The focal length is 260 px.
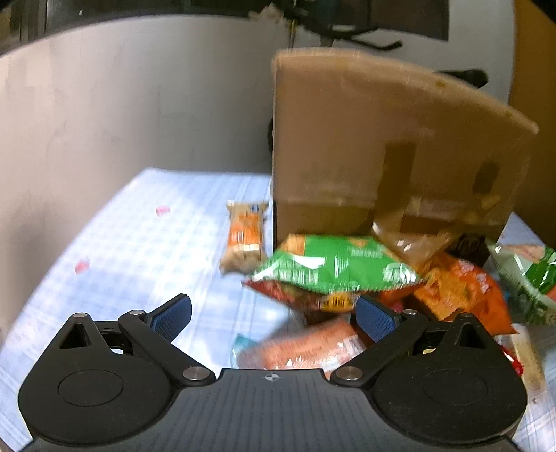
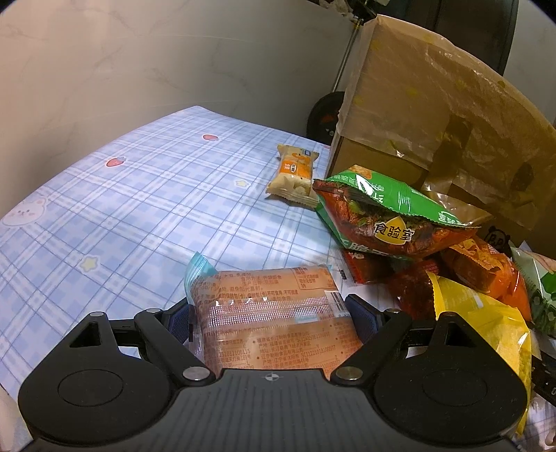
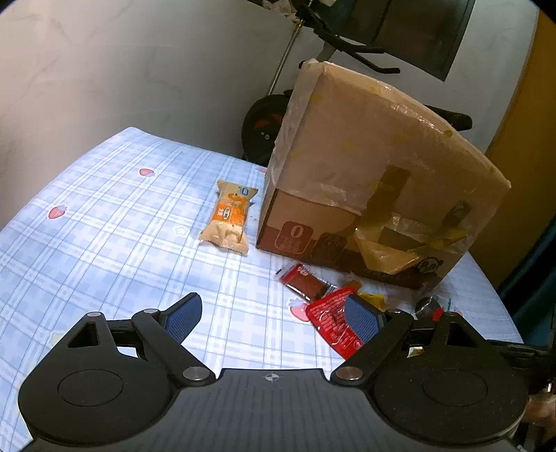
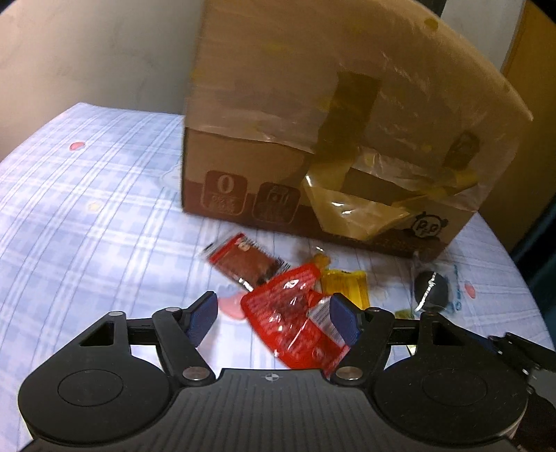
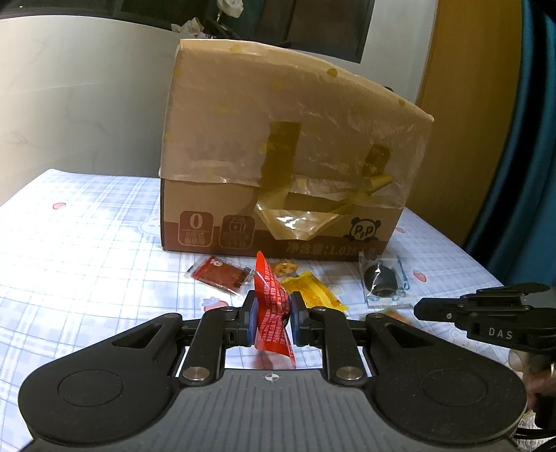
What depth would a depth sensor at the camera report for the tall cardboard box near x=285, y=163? 244 mm.
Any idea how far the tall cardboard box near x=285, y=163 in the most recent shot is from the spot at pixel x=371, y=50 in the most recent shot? 1262 mm.
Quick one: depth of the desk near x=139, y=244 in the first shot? 327 mm.
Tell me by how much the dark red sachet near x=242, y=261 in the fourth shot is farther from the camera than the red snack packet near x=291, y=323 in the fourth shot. 34 mm.
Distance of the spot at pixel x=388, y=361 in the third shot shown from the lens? 68 mm.
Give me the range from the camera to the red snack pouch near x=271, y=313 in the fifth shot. 138 mm.
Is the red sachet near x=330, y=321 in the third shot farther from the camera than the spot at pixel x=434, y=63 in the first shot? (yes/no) No.
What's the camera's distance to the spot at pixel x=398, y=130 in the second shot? 224 mm.
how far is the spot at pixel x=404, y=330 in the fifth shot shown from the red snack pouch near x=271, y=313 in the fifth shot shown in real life 75 mm.
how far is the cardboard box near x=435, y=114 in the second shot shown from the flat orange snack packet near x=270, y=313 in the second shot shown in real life 232 mm.
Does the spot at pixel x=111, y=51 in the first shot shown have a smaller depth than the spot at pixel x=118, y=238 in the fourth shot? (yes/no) No.
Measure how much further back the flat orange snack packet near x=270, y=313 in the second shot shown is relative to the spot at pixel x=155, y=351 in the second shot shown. 51 mm.
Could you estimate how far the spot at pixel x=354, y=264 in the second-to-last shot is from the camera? 242 mm.
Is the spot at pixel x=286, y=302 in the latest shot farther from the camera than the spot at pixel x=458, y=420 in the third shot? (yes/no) Yes.
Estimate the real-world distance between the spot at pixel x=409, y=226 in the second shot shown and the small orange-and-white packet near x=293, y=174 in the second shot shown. 149 mm.
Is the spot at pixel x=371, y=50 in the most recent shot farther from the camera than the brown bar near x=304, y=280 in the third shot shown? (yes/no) Yes.
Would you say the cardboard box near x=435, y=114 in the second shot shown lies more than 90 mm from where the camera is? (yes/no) Yes.
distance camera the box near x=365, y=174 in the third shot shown 248 mm.
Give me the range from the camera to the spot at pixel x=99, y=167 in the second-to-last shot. 245 mm.
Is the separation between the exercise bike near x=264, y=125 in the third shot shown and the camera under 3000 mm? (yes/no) Yes.
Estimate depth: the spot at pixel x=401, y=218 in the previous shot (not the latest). 165 mm.
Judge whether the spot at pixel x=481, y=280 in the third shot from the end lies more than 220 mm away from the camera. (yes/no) Yes.
